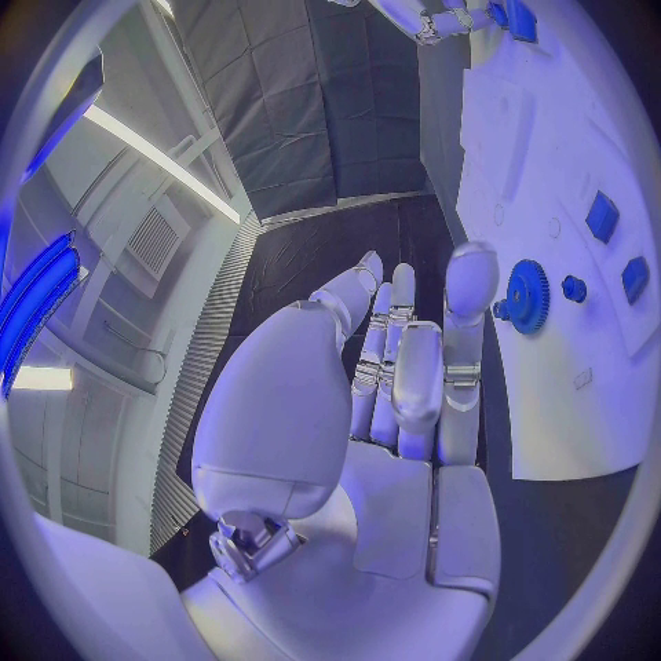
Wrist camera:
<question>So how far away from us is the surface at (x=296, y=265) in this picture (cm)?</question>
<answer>106.7 centimeters.</answer>
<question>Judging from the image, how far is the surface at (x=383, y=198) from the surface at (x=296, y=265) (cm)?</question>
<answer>I'd say 66.8 centimeters.</answer>
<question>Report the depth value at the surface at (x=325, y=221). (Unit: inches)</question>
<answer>Close to 45.7 inches.</answer>
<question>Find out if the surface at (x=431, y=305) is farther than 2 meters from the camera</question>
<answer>Nope</answer>
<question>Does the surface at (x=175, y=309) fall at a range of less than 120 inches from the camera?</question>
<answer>Yep</answer>
